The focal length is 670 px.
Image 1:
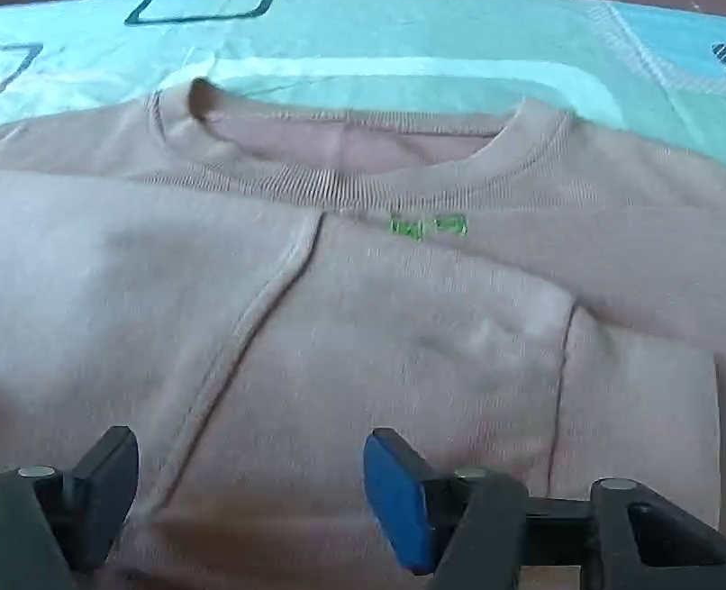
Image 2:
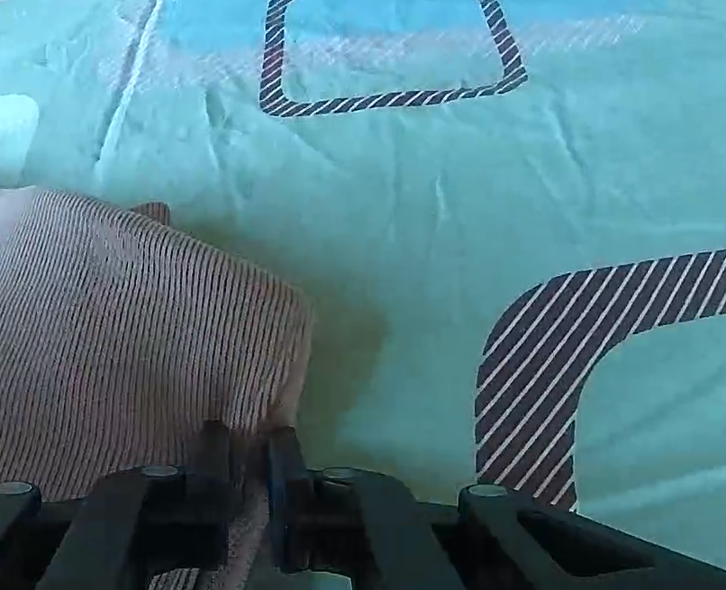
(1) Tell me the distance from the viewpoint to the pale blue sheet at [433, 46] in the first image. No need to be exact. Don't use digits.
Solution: Fifteen inches
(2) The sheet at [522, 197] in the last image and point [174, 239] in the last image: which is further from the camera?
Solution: The sheet at [522, 197] in the last image
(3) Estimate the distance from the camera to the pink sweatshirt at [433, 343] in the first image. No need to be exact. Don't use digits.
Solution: Eight inches
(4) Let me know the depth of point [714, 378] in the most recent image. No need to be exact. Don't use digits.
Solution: Seven inches
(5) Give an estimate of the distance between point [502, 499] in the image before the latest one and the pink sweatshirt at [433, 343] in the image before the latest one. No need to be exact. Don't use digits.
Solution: Five inches
